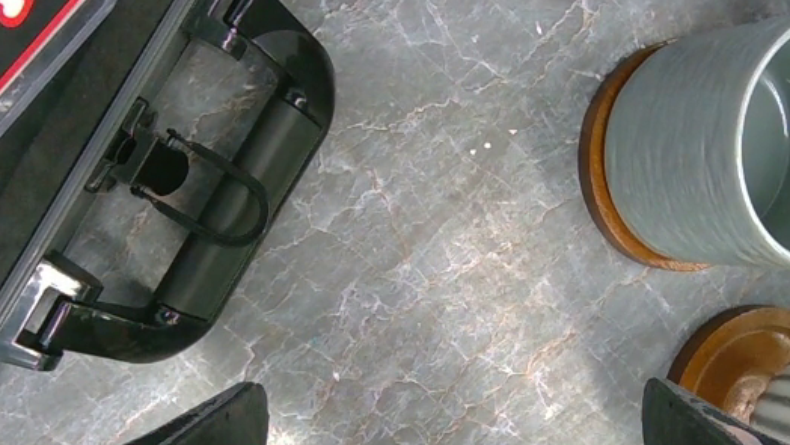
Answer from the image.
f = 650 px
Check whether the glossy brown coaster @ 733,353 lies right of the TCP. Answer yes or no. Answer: Yes
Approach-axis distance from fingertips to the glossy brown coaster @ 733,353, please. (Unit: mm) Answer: Approximately 115 mm.
